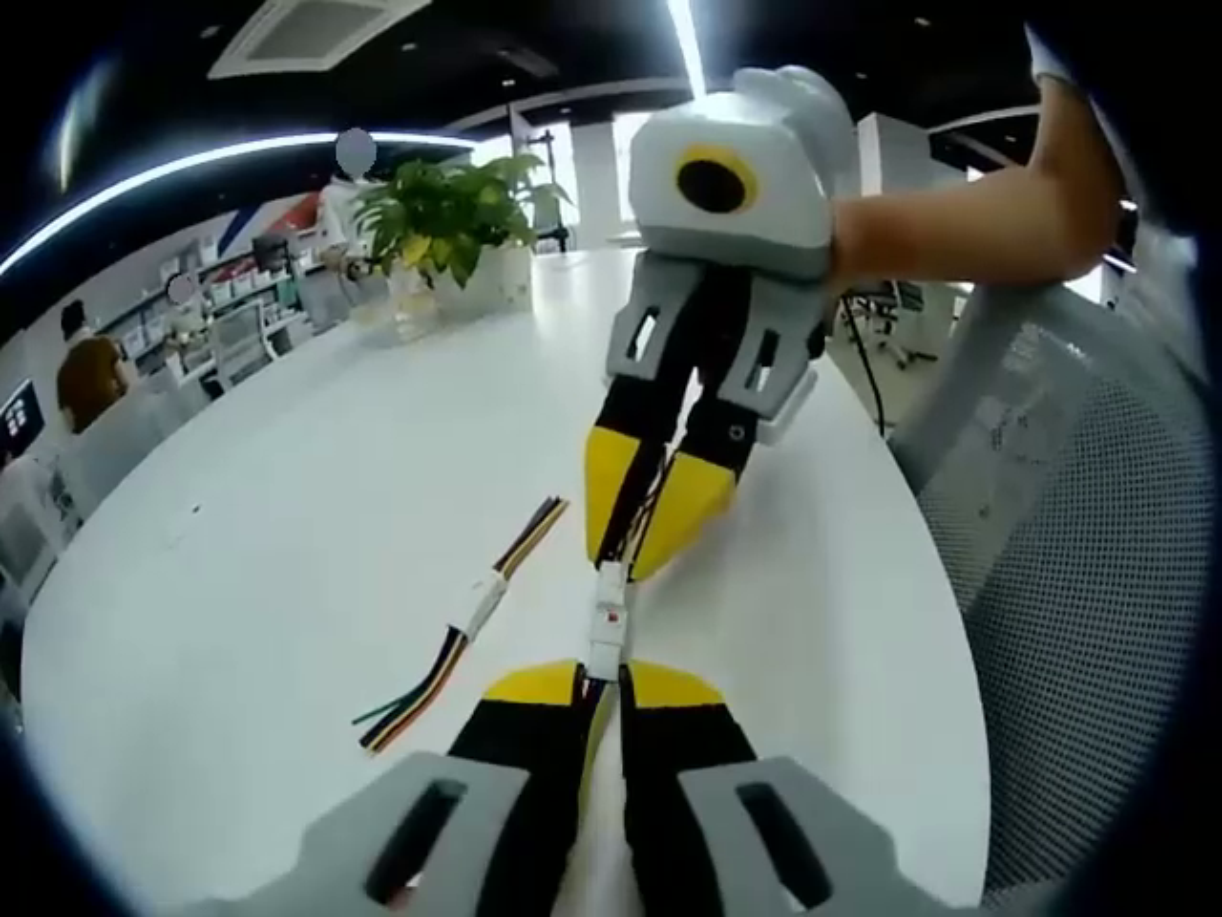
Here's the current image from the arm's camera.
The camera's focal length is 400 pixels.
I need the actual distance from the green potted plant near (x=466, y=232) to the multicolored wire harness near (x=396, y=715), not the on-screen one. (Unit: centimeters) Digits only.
65.8
